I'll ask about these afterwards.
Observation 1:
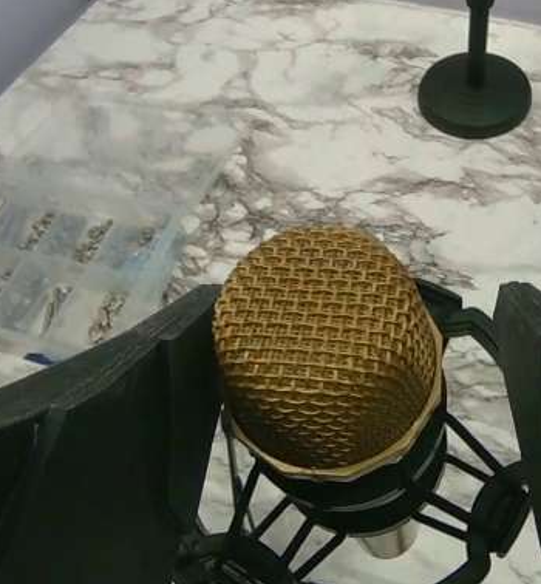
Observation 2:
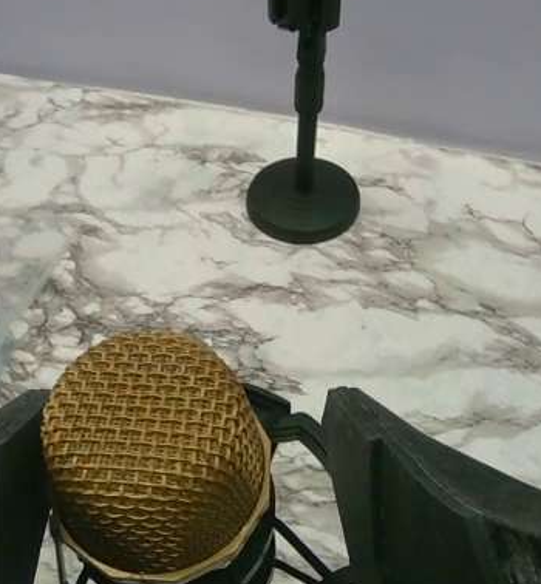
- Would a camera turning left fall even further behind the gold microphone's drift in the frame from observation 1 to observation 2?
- No
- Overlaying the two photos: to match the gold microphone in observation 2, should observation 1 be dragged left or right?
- Left
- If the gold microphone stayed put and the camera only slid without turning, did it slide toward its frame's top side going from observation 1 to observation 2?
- Yes
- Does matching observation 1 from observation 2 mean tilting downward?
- Yes
